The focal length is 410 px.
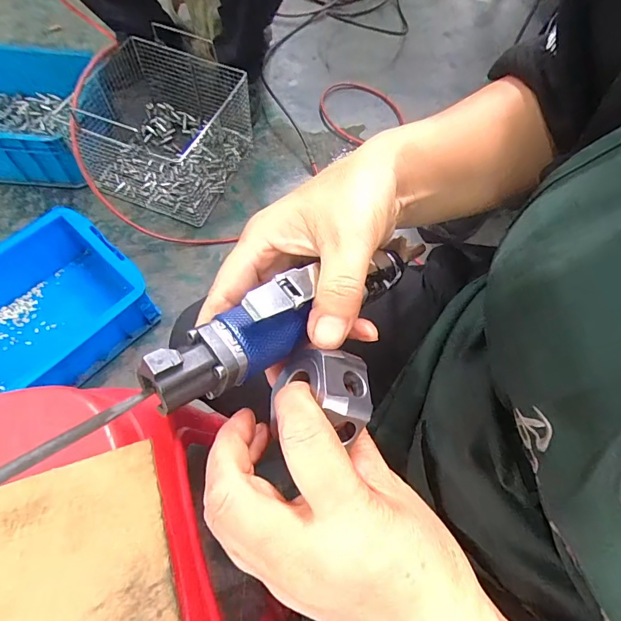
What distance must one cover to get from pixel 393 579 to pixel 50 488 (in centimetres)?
23.6

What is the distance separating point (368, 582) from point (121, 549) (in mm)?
183

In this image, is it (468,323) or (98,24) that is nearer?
(468,323)

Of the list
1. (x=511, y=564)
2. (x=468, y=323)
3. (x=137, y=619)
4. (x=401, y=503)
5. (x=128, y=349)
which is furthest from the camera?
(x=128, y=349)

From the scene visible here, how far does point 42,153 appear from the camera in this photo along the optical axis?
2.975ft

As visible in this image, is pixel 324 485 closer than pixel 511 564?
Yes

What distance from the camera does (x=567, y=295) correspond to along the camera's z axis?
0.617 feet

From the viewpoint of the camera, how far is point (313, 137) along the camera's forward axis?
108.5 cm

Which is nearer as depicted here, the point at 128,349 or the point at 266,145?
the point at 128,349

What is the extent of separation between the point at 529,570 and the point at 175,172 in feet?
3.370

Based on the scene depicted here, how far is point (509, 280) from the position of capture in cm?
22.5

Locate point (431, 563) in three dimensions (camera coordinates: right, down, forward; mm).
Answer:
(45, 94, 151)

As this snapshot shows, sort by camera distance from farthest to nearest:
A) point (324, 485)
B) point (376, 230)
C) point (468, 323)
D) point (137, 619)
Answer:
point (468, 323), point (137, 619), point (376, 230), point (324, 485)

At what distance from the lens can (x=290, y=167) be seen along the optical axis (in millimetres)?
1079

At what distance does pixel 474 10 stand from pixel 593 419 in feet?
5.769

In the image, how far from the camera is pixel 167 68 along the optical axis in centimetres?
99.6

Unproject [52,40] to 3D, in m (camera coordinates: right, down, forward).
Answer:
(-0.846, -0.889, 1.337)

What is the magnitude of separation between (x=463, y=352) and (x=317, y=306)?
20.5 centimetres

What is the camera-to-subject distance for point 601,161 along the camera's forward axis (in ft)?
0.617

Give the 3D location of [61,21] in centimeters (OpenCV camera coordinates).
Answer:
(-86.8, -100.8, 142.0)

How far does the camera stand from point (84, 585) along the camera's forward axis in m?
0.244

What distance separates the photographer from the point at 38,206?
97.6cm

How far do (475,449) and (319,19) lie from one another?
1.478 metres
